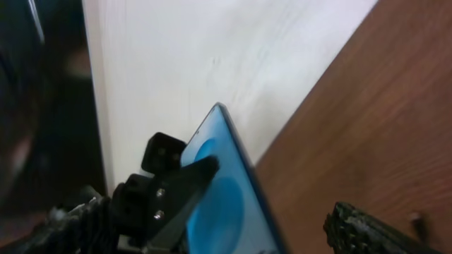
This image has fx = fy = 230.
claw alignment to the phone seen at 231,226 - 0.004m right, 0.043m down.
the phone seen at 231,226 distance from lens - 0.140m.
